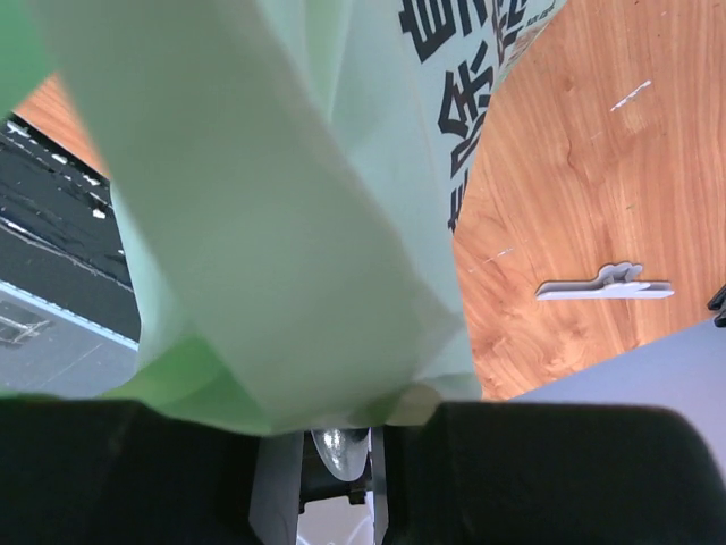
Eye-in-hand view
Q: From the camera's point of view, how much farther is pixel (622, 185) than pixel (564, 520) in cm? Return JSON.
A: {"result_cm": 30.9}
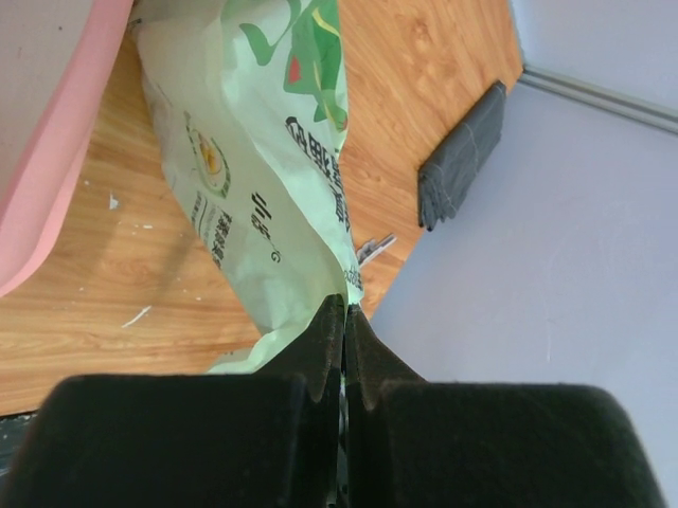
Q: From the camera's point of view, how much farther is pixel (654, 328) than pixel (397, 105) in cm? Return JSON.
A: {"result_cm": 13.0}
